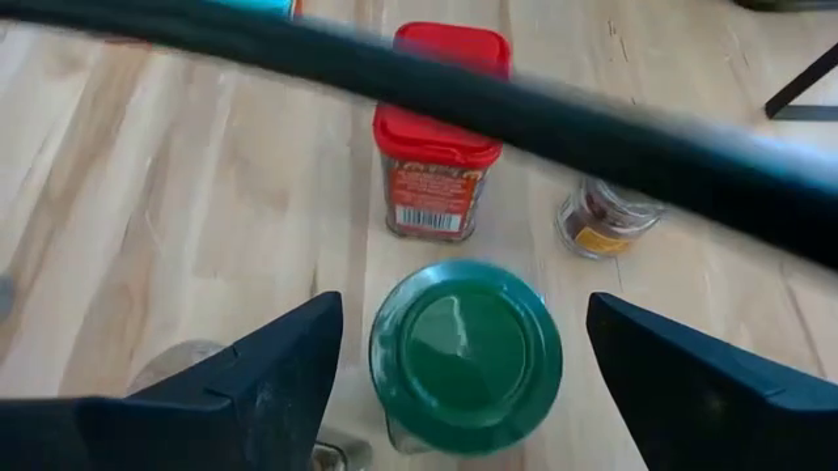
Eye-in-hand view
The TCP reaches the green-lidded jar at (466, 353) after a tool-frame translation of 2 millimeters to the left, 2 millimeters down and 15 millimeters back.
